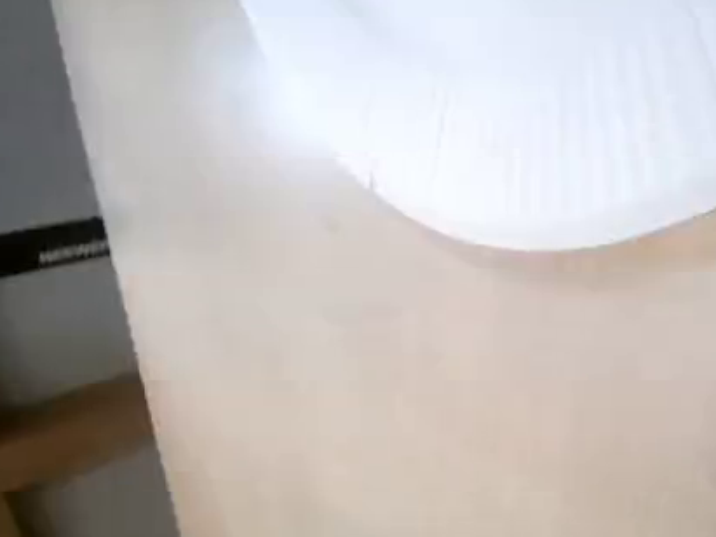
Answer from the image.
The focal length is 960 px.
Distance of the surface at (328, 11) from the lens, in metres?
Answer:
0.211 metres.
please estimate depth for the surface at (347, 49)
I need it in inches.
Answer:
8.2 inches.
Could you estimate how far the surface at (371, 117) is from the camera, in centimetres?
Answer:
20.6 centimetres.
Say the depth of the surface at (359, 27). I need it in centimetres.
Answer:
20.3 centimetres.
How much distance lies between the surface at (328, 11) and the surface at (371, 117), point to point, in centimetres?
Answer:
2.8 centimetres.
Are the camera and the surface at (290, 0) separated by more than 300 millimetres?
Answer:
No.
